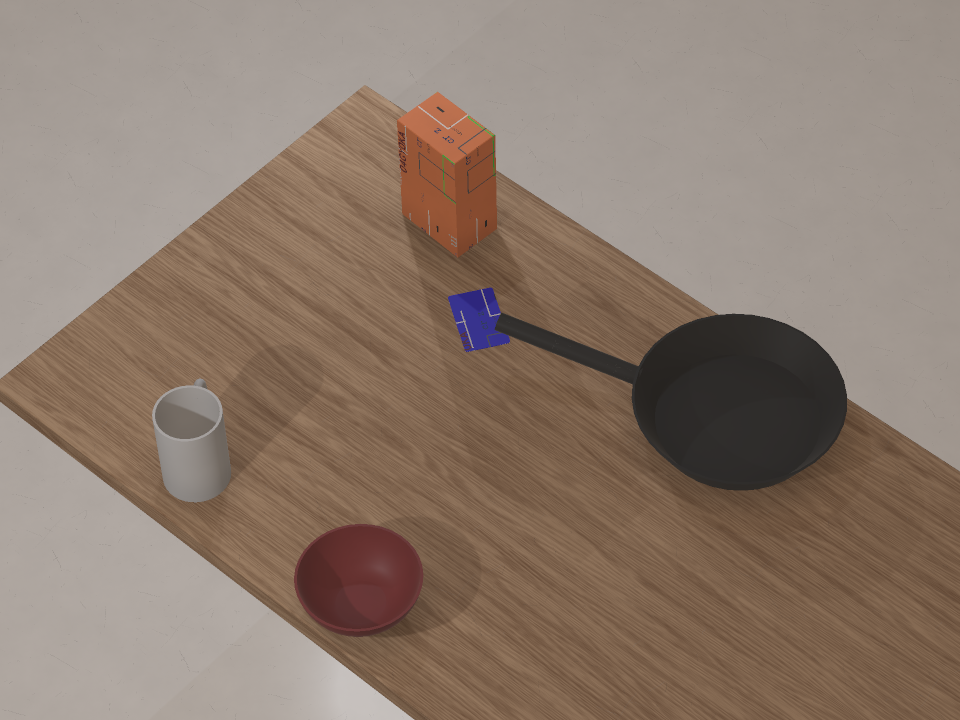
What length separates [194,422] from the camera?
326.4 cm

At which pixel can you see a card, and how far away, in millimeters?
[477, 319], 3411 millimeters

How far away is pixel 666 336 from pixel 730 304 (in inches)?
42.76

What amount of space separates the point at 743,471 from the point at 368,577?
435 mm

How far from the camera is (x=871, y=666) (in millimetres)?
3110

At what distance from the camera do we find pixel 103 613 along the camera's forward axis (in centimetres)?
408.3

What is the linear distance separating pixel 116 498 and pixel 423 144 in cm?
104.9

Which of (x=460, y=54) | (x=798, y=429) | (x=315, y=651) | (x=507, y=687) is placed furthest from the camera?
(x=460, y=54)

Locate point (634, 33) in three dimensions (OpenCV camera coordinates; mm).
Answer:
(250, -528, 4760)

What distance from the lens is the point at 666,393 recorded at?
131.30 inches

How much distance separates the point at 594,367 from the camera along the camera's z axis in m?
3.311

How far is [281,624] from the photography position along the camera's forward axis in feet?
13.341

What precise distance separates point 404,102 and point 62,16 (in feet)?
1.959

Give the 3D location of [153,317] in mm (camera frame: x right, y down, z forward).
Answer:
(-380, -49, 3422)

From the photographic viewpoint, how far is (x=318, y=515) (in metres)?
3.244

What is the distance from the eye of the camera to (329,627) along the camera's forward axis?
309.5 centimetres

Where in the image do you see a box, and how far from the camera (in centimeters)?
[447,174], 336.8 centimeters

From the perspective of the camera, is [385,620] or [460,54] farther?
[460,54]
